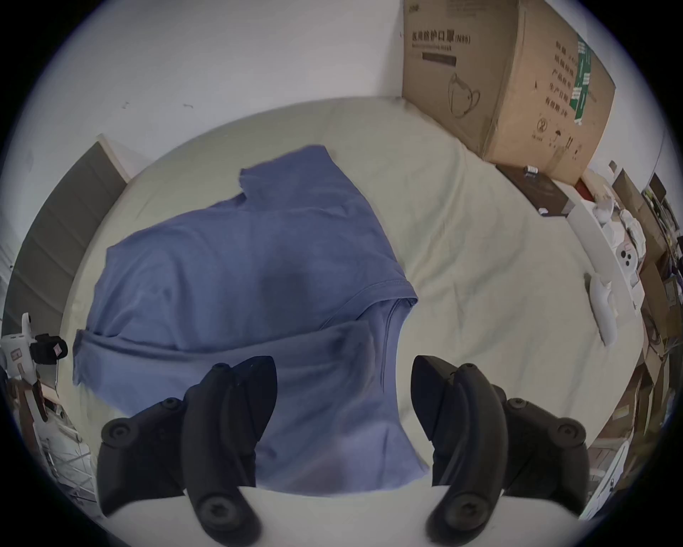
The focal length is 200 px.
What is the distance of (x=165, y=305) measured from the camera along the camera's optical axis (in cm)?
19.8

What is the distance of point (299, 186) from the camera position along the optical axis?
0.28 metres

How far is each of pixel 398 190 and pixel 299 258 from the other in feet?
0.58

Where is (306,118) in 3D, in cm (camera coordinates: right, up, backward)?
(-10.5, 46.9, -48.6)

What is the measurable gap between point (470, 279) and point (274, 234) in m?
0.24

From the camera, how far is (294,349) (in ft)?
0.58

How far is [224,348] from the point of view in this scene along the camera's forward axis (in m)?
0.18

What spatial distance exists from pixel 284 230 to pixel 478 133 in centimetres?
48.3

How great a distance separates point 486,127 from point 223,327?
23.51 inches

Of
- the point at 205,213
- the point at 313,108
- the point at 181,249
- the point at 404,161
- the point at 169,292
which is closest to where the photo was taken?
the point at 169,292

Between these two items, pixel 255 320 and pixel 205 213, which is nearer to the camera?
pixel 255 320

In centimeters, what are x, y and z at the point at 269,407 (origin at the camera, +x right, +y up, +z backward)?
(-4.0, -7.4, -9.2)

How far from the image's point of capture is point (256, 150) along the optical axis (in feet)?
1.30

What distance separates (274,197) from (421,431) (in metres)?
0.33

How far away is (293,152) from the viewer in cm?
33.7

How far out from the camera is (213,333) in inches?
7.27

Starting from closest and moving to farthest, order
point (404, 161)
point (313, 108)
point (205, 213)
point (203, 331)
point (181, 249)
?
point (203, 331) < point (181, 249) < point (205, 213) < point (404, 161) < point (313, 108)

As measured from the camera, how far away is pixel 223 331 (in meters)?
0.19

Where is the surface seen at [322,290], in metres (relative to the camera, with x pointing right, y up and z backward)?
(-0.019, -0.017, -0.201)

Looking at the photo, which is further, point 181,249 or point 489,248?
point 181,249

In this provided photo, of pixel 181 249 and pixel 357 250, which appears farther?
pixel 181 249

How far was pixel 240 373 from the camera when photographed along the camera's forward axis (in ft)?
0.26

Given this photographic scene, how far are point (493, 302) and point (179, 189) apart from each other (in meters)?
0.65
